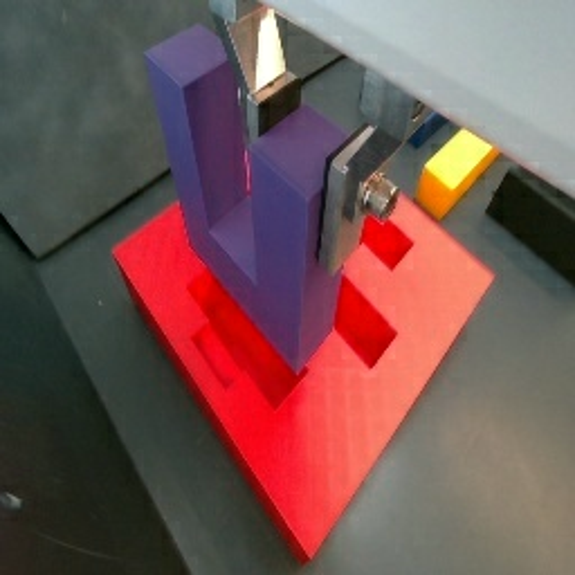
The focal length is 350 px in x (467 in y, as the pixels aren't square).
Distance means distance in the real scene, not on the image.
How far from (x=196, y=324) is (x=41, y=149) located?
22.2cm

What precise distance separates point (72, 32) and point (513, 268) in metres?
0.487

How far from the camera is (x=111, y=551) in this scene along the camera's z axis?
191mm

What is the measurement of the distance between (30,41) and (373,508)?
1.417 ft

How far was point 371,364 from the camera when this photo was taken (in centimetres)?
30.4

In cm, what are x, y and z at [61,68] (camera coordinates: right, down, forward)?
(-21.5, -16.3, 34.2)

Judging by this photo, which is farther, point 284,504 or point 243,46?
point 284,504

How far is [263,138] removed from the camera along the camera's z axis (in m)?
0.130

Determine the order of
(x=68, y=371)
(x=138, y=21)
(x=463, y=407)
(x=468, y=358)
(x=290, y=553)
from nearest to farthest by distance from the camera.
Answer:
(x=290, y=553)
(x=68, y=371)
(x=463, y=407)
(x=468, y=358)
(x=138, y=21)

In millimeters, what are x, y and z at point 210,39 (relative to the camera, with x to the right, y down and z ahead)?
(-33, -88, 164)

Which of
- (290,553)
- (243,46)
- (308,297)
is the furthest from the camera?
(290,553)

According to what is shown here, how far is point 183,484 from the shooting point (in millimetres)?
265

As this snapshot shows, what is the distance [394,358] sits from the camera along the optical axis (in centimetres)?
26.1

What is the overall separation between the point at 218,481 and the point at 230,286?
0.411ft

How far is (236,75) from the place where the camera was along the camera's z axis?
0.128 m

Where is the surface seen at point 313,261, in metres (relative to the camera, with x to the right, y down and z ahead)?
(0.013, -0.009, 0.142)

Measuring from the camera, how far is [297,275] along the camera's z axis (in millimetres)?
146

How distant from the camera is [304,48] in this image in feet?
1.617

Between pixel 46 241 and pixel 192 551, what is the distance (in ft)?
0.870

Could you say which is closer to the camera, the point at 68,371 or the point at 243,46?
the point at 243,46

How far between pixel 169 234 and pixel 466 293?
25.2cm

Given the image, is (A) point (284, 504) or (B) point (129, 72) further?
(B) point (129, 72)

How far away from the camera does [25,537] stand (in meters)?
0.151
